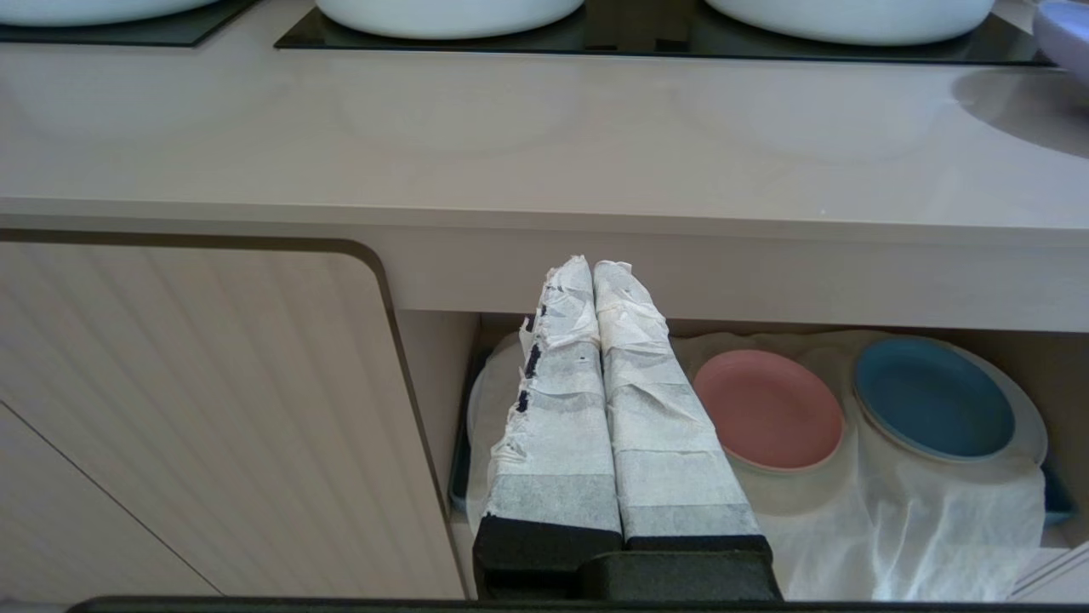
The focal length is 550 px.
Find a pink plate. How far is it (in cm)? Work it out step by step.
Location: (769, 409)
Opposite edges: (743, 349), (802, 467)
Apparent span = √((802 - 743)² + (467 - 349)²) = 132 px
Physical span ≈ 18.6 cm
Depth = focal length · physical span / apparent span = 550 · 18.6 / 132 = 77.5 cm
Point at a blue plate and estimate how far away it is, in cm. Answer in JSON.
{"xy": [932, 398], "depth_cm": 75.9}
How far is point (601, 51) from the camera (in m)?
0.554
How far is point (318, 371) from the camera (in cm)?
47.4
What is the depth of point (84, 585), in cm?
89.4
